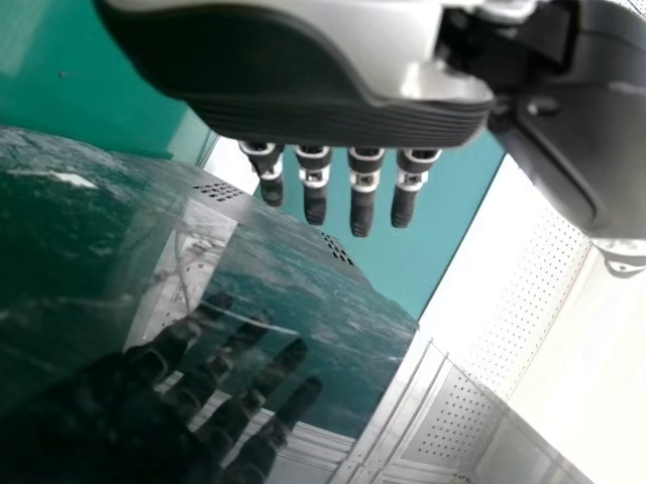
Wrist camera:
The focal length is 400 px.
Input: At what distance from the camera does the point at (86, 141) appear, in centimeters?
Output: 25.6
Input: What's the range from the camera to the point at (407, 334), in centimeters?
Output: 20.0
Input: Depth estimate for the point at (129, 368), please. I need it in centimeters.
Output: 6.2
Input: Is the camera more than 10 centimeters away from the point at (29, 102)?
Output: Yes.
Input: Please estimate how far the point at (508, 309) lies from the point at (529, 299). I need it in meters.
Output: 0.057
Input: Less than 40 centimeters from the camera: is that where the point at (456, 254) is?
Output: No.
